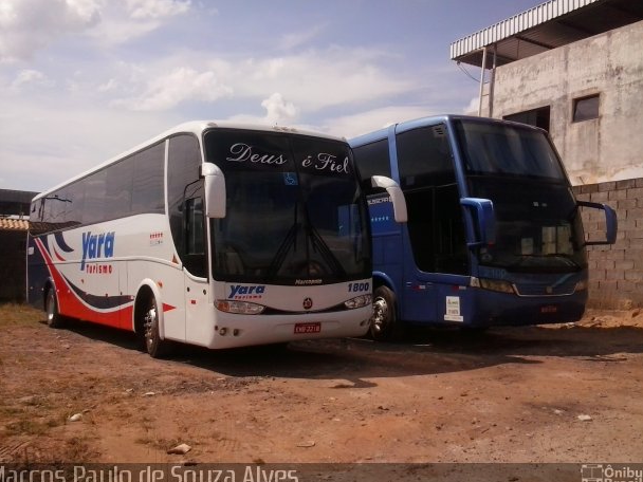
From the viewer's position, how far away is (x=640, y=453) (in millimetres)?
4678

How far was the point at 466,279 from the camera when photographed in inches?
356

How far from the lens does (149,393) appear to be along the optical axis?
22.1ft

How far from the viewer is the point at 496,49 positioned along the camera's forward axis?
69.2ft

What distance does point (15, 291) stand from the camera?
21.1 m

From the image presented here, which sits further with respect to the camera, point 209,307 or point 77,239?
point 77,239

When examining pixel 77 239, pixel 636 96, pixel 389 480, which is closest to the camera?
pixel 389 480

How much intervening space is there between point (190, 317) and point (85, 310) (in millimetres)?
5213

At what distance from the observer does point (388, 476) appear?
4367 mm

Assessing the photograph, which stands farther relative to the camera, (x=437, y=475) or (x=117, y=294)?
(x=117, y=294)

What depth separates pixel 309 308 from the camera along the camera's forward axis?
7.95 metres

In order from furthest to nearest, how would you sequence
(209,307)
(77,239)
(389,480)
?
(77,239), (209,307), (389,480)

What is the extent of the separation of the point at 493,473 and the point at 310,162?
5008 millimetres

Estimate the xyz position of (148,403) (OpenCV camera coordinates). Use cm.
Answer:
(-173, 163, 630)

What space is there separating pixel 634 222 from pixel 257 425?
34.1ft

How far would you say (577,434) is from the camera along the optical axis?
513cm

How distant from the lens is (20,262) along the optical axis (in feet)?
69.9

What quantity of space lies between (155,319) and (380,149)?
4.89 meters

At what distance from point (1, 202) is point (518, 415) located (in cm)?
2855

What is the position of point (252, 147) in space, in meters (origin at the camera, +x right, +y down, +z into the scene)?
(-0.89, -1.20, 8.06)

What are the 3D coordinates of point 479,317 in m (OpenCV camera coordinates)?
(2.25, 1.09, 8.95)

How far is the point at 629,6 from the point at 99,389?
1853 centimetres

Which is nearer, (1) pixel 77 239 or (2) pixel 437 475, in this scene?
(2) pixel 437 475
